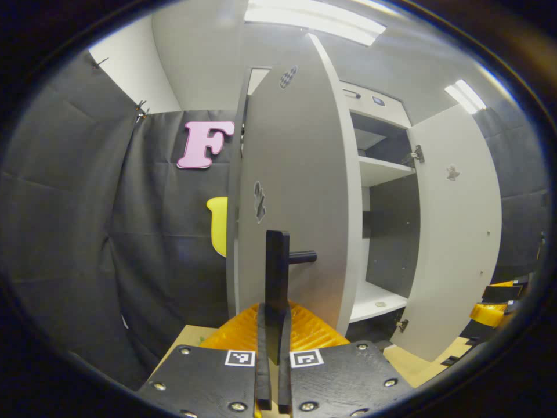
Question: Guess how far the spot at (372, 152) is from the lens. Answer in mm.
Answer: Estimated at 671 mm.

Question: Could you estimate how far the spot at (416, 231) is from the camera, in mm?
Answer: It's 447 mm away.

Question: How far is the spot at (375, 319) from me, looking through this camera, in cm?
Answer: The depth is 54.4 cm.

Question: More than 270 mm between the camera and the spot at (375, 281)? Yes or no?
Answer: Yes.

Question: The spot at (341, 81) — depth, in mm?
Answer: The depth is 420 mm.

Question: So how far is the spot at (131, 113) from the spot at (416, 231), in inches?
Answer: Looks like 58.0 in.

